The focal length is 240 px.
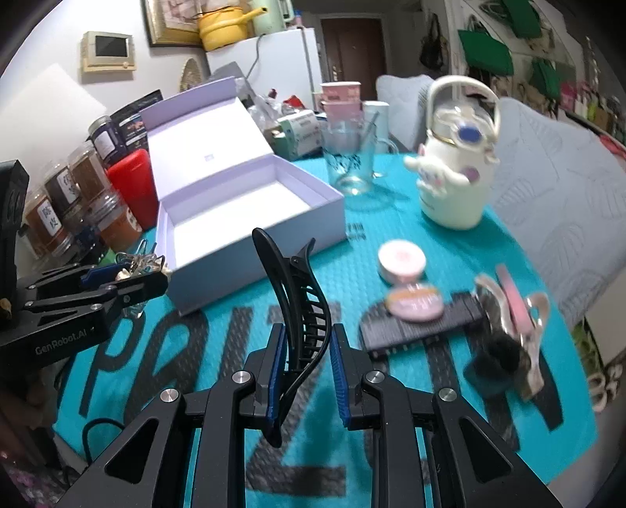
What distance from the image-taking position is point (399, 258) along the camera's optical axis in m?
0.231

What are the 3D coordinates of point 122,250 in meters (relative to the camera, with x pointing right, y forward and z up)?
(-0.333, 0.337, 0.030)

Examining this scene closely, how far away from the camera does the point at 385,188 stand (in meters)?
0.375

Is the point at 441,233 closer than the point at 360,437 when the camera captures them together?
No

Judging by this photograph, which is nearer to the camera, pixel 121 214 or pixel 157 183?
pixel 121 214

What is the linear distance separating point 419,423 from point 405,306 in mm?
132

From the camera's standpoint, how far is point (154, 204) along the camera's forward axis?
391 millimetres

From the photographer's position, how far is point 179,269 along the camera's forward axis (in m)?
0.211

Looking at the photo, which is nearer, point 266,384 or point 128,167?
point 266,384

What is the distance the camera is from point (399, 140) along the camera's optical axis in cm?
62.0

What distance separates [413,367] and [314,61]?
3.885ft

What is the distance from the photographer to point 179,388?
0.181m

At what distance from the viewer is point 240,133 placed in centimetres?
40.6

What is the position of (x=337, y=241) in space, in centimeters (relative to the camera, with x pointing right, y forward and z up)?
(3.6, 29.2, 3.1)

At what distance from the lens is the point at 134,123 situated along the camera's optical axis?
36.1 centimetres

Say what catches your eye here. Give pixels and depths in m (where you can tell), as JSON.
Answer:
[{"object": "black comb", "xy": [423, 324], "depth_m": 0.178}, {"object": "box", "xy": [243, 219], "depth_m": 0.358}, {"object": "red can", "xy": [131, 184], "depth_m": 0.339}, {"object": "pink round tin", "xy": [401, 258], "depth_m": 0.229}, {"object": "glass mug", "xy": [352, 160]}, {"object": "white character bottle", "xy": [454, 176], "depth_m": 0.208}]

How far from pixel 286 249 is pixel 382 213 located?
15.6 centimetres

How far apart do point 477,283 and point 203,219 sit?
0.401 m
